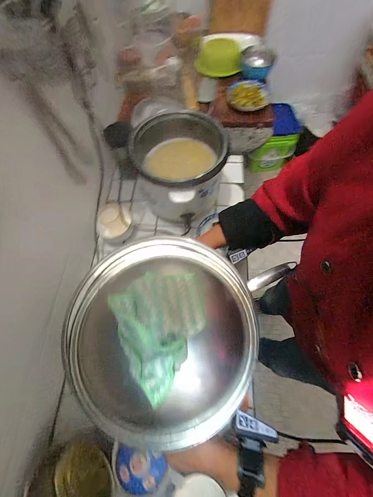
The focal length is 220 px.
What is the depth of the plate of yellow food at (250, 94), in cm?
91.2
